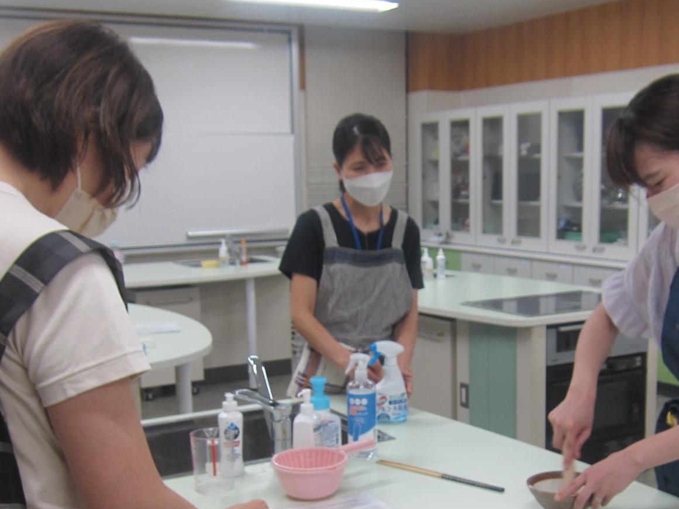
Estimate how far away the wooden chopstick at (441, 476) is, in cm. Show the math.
Edge pixels: (377, 461), (505, 490)
Actual size ≈ 27.9 cm
Size in pixels = √((505 − 377)² + (490 − 461)²) = 131 px
Focal length ≈ 880 px
Distance from the camera = focal length × actual size ÷ size in pixels = 880 × 27.9 ÷ 131 = 187.4 cm
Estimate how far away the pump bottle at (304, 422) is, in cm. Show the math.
Edge pixels: (304, 389), (304, 448)
Actual size ≈ 12.9 cm
Size in pixels = 448 − 389 = 59 px
Distance from the camera = focal length × actual size ÷ size in pixels = 880 × 12.9 ÷ 59 = 192.4 cm
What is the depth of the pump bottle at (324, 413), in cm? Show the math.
Edge pixels: (322, 376), (329, 447)
Actual size ≈ 15.7 cm
Size in pixels = √((329 − 322)² + (447 − 376)²) = 71 px
Distance from the camera = focal length × actual size ÷ size in pixels = 880 × 15.7 ÷ 71 = 194.6 cm
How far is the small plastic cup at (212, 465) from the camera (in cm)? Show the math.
Edge pixels: (209, 427), (215, 494)
Actual size ≈ 14.1 cm
Size in pixels = √((215 − 209)² + (494 − 427)²) = 67 px
Distance from the camera = focal length × actual size ÷ size in pixels = 880 × 14.1 ÷ 67 = 185.2 cm
